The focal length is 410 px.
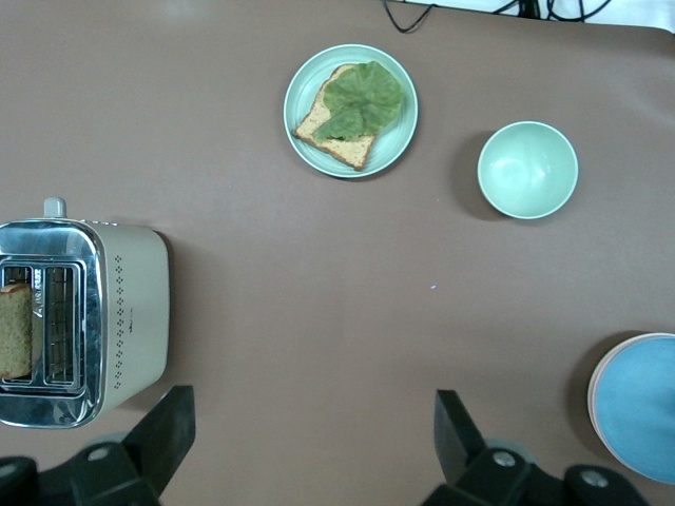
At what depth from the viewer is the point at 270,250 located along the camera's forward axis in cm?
64.0

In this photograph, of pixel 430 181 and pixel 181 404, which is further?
pixel 430 181

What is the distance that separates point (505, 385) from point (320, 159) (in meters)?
0.442

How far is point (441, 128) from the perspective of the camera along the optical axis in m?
0.620

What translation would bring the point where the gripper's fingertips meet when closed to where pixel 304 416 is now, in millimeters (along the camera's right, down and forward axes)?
(-47, 187, 472)

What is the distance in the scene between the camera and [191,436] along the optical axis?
0.147 meters

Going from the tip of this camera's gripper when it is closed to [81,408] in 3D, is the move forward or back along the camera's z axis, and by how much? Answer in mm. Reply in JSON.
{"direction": "forward", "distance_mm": 319}

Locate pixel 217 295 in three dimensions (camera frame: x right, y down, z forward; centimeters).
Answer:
(-19.5, 6.0, 64.6)

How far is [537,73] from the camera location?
61.0 centimetres

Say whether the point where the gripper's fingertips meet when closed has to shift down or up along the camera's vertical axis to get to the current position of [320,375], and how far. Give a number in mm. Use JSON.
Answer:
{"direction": "down", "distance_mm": 121}

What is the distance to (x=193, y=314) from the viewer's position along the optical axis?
0.649 m

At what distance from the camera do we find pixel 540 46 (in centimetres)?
60.9

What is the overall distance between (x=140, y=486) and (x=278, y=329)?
55.9 centimetres

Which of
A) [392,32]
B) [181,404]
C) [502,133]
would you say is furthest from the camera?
[392,32]

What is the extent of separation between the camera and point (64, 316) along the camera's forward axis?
19.51 inches

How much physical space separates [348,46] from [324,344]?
454mm

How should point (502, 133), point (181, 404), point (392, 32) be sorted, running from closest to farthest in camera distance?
point (181, 404)
point (502, 133)
point (392, 32)

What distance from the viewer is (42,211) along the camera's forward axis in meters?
0.666

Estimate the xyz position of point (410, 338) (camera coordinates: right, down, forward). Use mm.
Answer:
(107, 124, 624)

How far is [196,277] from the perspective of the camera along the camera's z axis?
0.649 metres

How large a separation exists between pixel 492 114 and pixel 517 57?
9.4cm

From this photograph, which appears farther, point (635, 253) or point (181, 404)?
point (635, 253)

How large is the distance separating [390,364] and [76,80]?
681 mm

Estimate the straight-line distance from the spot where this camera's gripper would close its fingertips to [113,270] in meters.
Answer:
0.433

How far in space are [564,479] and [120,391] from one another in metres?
0.558

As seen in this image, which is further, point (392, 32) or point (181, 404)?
point (392, 32)

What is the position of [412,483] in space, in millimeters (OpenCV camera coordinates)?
(111, 347, 624)
